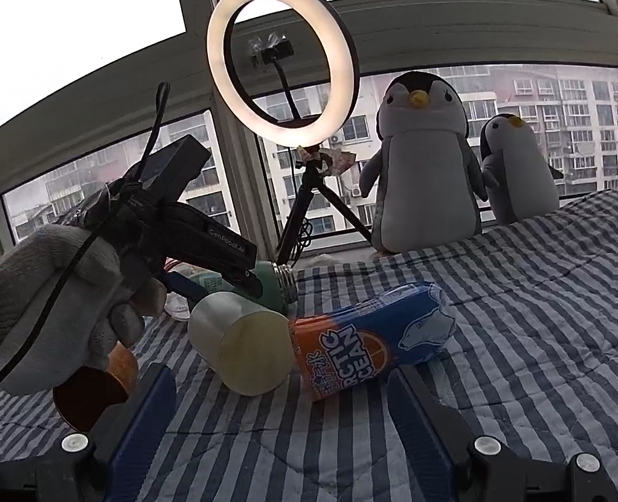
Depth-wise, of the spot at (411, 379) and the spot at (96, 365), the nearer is the spot at (411, 379).
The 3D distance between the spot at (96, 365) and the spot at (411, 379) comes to 21 centimeters.
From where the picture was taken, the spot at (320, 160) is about 56 centimeters away.
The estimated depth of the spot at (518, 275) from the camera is 40 centimeters.
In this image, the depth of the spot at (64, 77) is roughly 62 centimeters.
